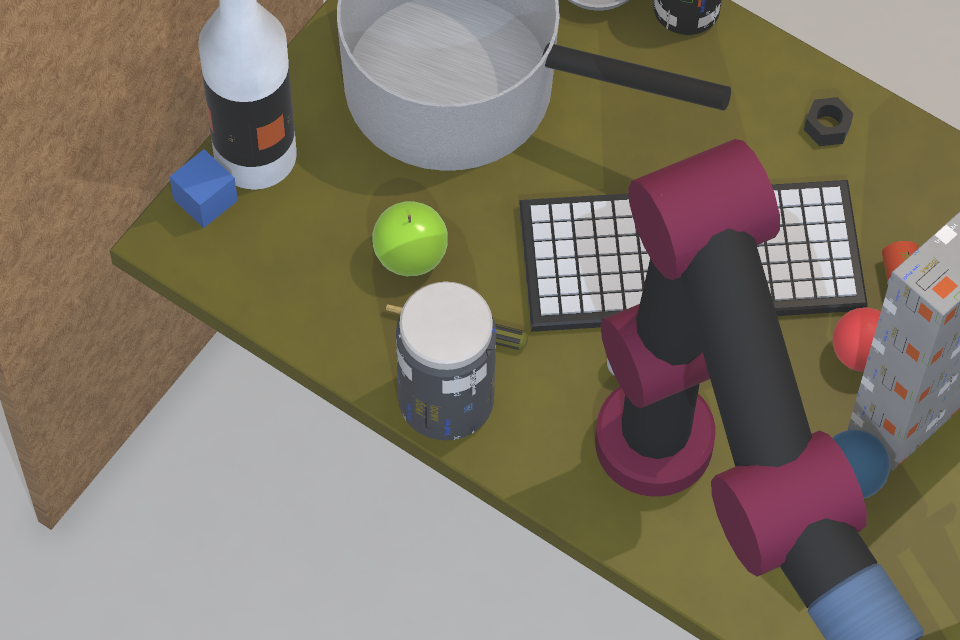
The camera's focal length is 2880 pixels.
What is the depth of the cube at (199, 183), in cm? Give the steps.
Real span ~ 5.5 cm
Edge pixels: (185, 165), (222, 211)
Span in the image = sqrt((222 - 185)**2 + (211 - 165)**2) = 59 px
Depth = focal length * real span / span in the image = 2880 * 5.5 / 59 = 268.5 cm
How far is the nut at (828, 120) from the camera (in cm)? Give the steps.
Real span ~ 4.8 cm
Edge pixels: (819, 145), (837, 98)
Span in the image = sqrt((837 - 819)**2 + (145 - 98)**2) = 50 px
Depth = focal length * real span / span in the image = 2880 * 4.8 / 50 = 276.5 cm
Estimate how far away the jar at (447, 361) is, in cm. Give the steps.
Real span ~ 8.1 cm
Edge pixels: (397, 361), (494, 361)
Span in the image = 494 - 397 = 97 px
Depth = focal length * real span / span in the image = 2880 * 8.1 / 97 = 240.5 cm
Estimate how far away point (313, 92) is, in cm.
268.2
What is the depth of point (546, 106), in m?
2.666
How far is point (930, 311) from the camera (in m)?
2.262
